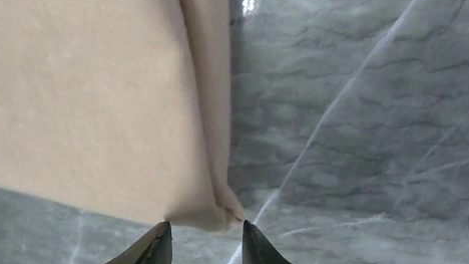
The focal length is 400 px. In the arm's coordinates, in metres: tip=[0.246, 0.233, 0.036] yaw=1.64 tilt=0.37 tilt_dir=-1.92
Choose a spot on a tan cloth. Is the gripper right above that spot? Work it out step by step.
Tan cloth: pixel (52, 77)
Going straight down, the gripper lands at: (212, 219)
Error right in the picture ~ -0.063 m
Error up in the picture ~ 0.047 m
Picture right, in the arm's axes = (cos(yaw), sin(yaw)) = (cos(1.64), sin(1.64)) = (-0.069, 0.998)
Picture up, in the arm's axes = (-sin(yaw), cos(yaw)) = (-0.998, -0.069)
Move = error right * picture right + error up * picture up = -0.063 * (-0.069, 0.998) + 0.047 * (-0.998, -0.069) = (-0.043, -0.066) m
Target = tip + move = (0.246, 0.233) + (-0.043, -0.066) = (0.203, 0.167) m
Length of the move = sqrt((-0.043)**2 + (-0.066)**2) = 0.079 m
Lined up (within 0.02 m)? 0.079 >= 0.02, so no
